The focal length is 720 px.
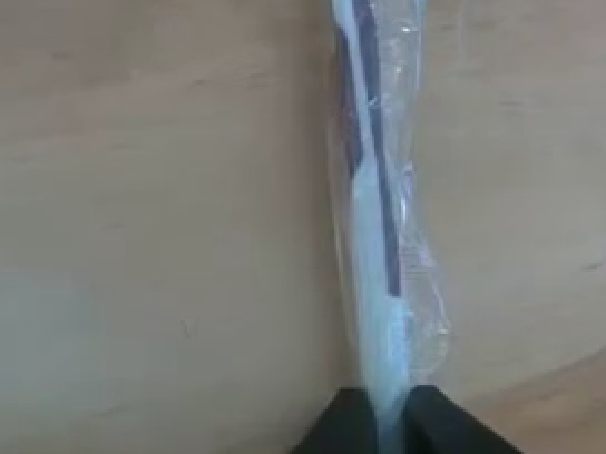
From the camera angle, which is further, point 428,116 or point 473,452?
point 428,116

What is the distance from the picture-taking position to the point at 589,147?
15.4 cm

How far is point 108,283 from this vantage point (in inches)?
4.28

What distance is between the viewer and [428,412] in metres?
0.09

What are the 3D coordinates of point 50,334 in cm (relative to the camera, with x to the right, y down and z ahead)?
(-3.6, 1.6, 10.3)

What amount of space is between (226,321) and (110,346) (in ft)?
0.06

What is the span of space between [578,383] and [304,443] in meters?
0.07

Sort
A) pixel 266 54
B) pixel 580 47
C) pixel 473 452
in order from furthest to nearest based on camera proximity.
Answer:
1. pixel 580 47
2. pixel 266 54
3. pixel 473 452

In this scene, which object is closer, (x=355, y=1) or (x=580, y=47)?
(x=355, y=1)

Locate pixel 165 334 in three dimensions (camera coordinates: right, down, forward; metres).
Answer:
(-0.021, 0.016, 0.109)

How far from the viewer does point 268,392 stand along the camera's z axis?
0.11 meters

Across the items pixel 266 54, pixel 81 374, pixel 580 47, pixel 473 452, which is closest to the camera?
pixel 473 452

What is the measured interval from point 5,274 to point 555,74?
4.63 inches

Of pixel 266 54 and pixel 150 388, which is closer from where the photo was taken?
pixel 150 388

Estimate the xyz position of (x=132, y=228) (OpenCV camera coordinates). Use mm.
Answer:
(-26, 0, 113)

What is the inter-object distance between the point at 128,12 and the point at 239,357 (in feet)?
0.20

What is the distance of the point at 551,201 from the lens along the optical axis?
145 millimetres

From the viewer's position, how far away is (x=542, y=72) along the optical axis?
0.510 feet

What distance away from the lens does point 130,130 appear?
11.8 cm

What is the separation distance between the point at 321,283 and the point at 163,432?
35 millimetres

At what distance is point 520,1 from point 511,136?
0.114ft

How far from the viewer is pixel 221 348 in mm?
111

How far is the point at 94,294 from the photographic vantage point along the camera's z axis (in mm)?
107
